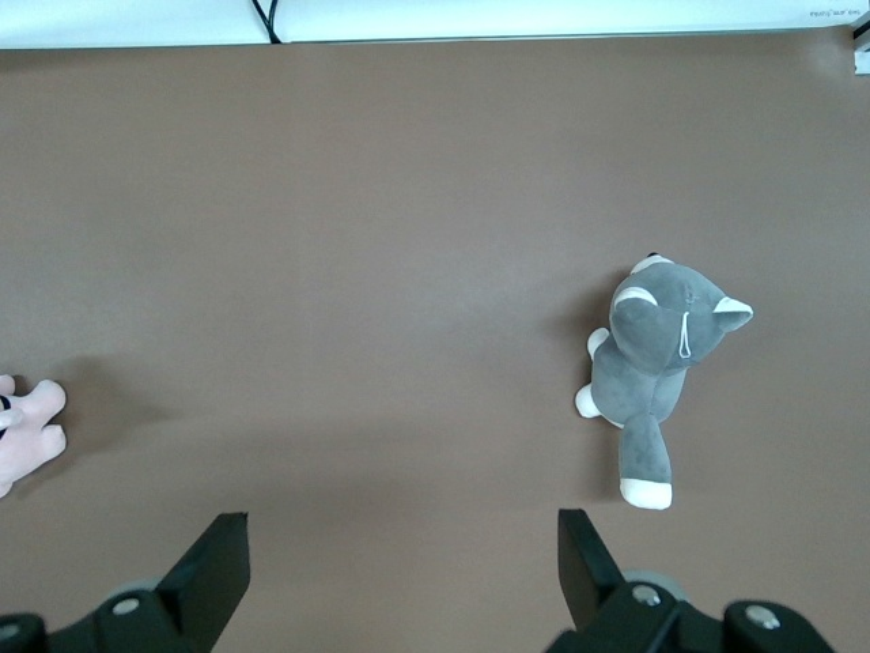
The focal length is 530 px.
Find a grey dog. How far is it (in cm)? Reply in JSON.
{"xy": [658, 374], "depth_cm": 55.8}
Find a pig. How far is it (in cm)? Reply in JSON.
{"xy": [27, 436], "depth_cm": 58.8}
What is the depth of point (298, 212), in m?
0.658
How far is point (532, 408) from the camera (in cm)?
65.9
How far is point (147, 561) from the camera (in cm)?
63.8
